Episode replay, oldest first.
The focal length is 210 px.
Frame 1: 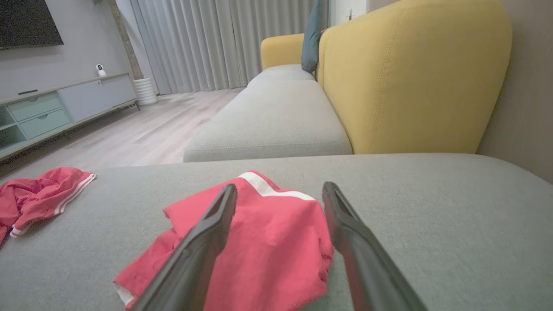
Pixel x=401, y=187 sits 0.345 m from the camera.
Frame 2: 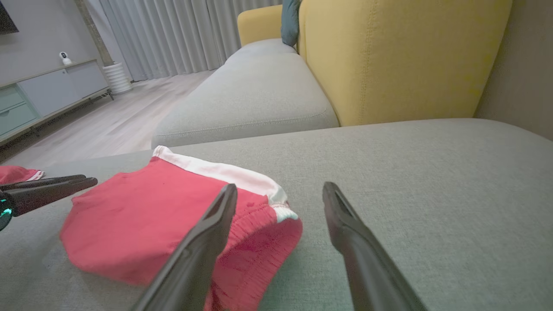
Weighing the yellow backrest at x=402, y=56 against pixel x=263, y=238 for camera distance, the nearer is pixel x=263, y=238.
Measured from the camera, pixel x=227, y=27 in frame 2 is 3.166 m away.
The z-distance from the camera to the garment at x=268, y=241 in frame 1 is 0.198 m.
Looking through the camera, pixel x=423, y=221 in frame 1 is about 0.280 m away.
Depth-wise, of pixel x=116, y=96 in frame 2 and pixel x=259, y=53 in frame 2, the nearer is pixel x=259, y=53 in frame 2.
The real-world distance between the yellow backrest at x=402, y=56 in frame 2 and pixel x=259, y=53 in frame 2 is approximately 1.352 m.
